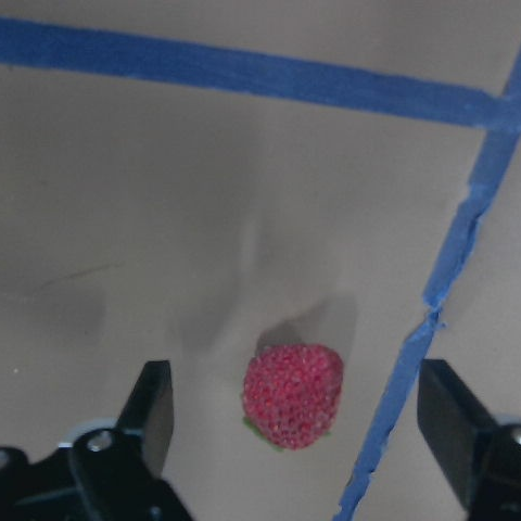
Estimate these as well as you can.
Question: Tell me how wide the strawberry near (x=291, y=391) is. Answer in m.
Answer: 0.028 meters

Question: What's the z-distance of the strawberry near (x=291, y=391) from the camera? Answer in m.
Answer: 0.145 meters

